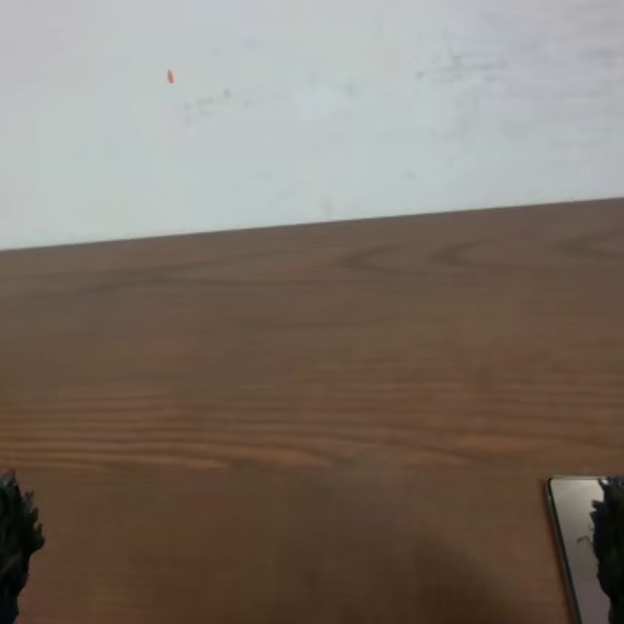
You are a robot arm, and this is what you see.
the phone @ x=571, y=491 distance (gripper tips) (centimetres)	23
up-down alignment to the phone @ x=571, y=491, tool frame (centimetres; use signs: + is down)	13
